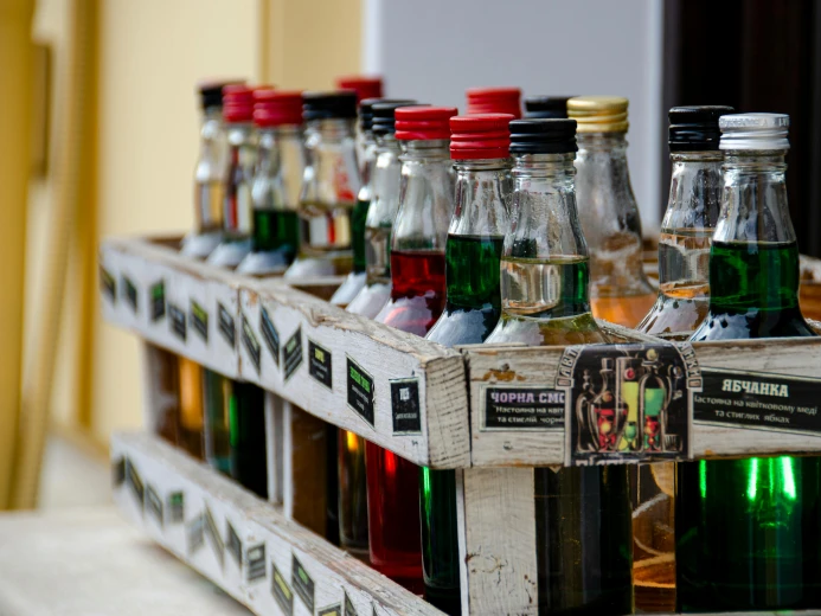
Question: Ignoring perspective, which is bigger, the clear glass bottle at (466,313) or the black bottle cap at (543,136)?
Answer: the clear glass bottle

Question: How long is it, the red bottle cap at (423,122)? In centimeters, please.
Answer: about 3.2 centimetres

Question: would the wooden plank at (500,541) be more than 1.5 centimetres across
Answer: yes

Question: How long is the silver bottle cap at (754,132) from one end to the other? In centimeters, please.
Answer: about 3.0 centimetres

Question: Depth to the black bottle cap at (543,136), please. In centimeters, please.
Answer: about 92.3 centimetres

